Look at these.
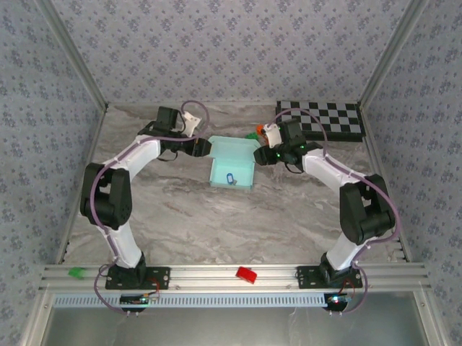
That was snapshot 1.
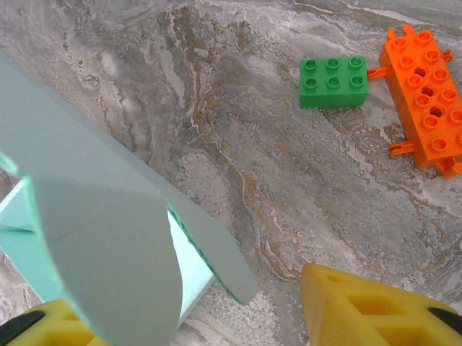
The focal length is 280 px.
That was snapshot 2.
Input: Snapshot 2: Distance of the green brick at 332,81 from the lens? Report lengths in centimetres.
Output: roughly 20.7 cm
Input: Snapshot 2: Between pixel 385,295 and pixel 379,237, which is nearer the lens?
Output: pixel 385,295
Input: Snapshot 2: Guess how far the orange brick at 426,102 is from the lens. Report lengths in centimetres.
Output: roughly 18.7 cm
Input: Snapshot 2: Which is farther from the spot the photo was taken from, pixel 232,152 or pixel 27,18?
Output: pixel 27,18
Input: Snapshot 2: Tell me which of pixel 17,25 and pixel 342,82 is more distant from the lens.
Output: pixel 17,25
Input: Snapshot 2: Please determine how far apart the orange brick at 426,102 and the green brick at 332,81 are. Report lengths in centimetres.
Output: roughly 6.3 cm
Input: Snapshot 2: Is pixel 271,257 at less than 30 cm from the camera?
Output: yes
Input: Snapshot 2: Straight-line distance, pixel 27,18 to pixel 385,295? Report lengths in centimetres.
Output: roughly 43.3 cm
